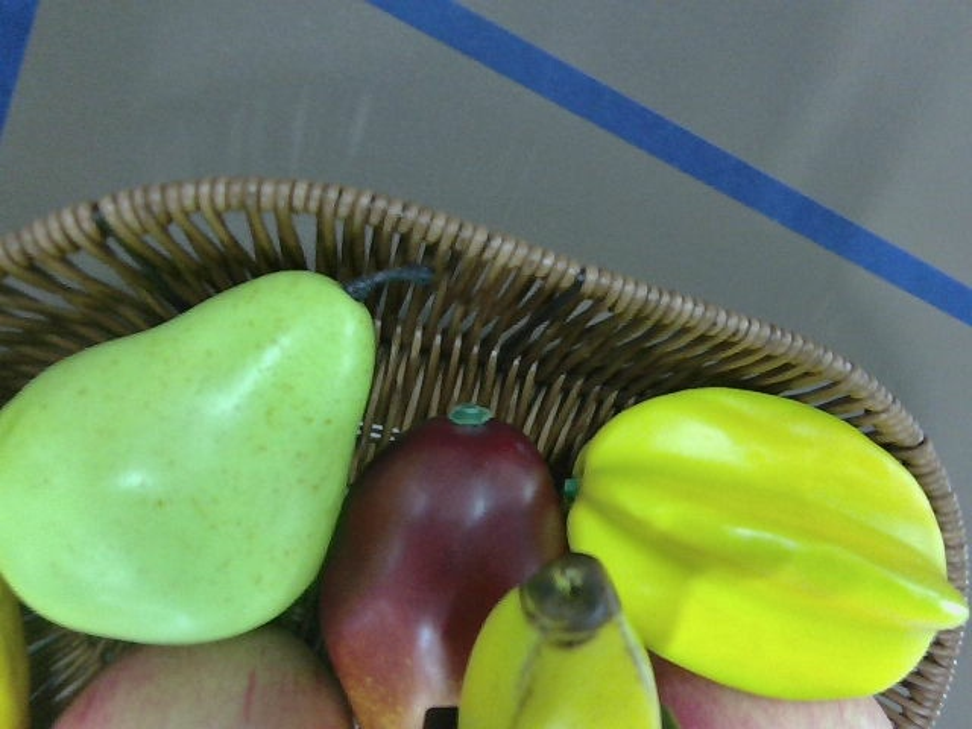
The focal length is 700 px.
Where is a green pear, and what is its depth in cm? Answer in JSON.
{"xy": [176, 456], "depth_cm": 13.5}
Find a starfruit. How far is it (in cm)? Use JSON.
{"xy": [770, 550], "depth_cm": 15.9}
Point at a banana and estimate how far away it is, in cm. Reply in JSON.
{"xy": [558, 659], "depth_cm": 11.9}
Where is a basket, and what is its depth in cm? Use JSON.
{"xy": [544, 337], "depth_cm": 18.7}
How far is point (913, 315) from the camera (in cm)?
22.4
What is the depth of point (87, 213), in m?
0.143
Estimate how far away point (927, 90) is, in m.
0.201
